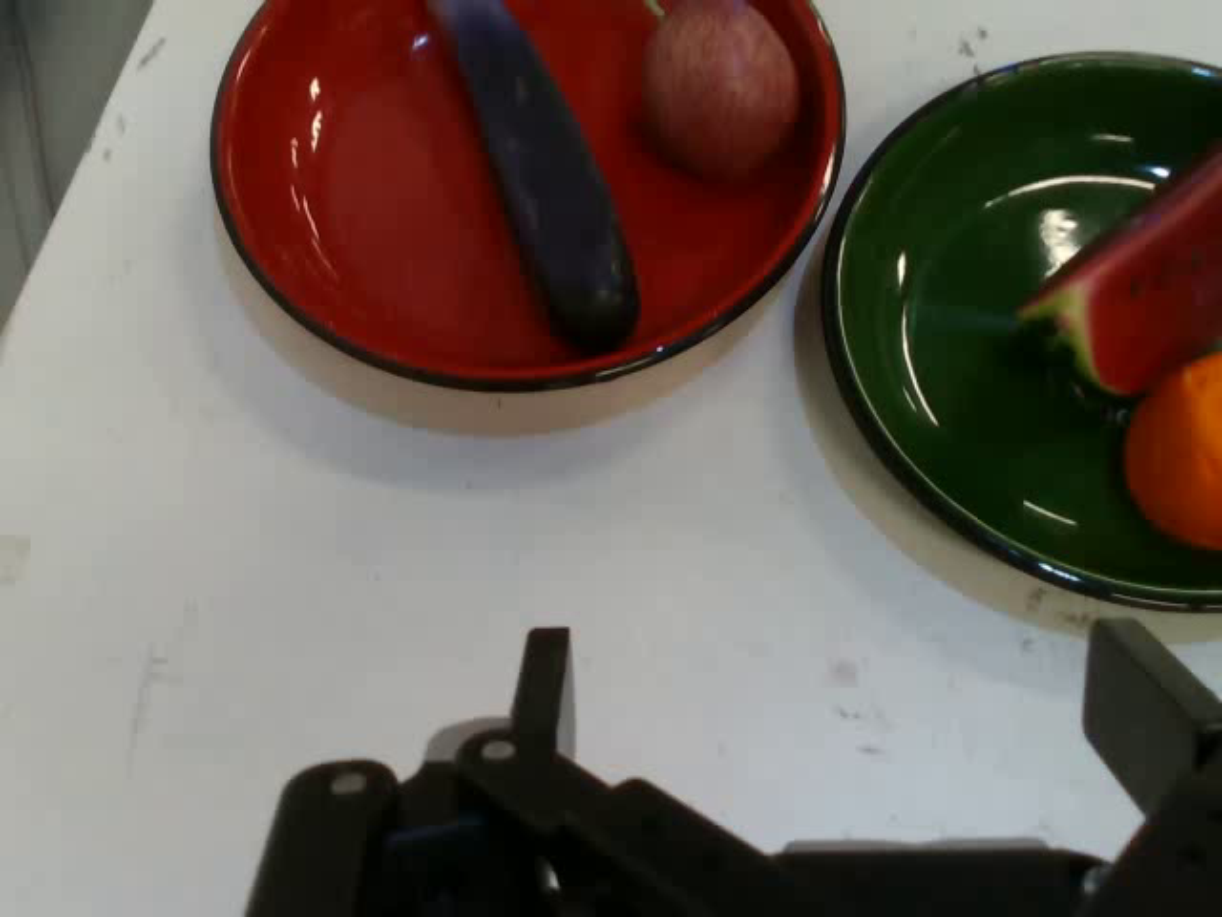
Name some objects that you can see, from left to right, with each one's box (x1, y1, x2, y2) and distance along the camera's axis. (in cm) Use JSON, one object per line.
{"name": "red bowl", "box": [212, 0, 844, 390], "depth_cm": 48.0}
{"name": "dark purple eggplant", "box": [430, 0, 640, 353], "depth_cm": 42.3}
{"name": "reddish purple round fruit", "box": [643, 0, 800, 180], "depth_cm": 42.4}
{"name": "green bowl", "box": [823, 53, 1222, 609], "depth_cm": 45.3}
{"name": "watermelon slice", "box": [1020, 147, 1222, 397], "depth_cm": 37.2}
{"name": "orange fruit", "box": [1125, 353, 1222, 550], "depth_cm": 38.2}

